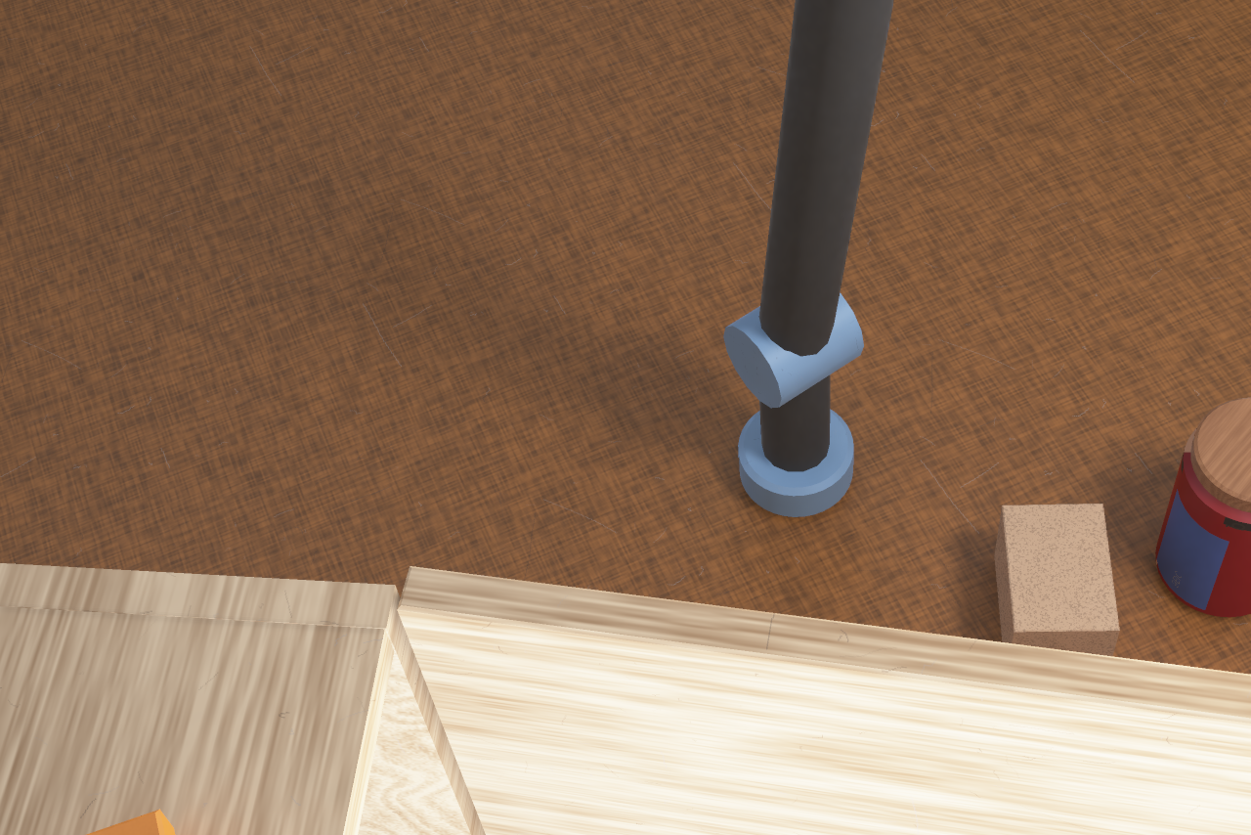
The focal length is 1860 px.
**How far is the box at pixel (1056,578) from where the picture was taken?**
3.8 feet

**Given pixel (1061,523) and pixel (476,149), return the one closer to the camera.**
Pixel (1061,523)

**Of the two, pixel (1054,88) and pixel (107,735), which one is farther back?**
Pixel (1054,88)

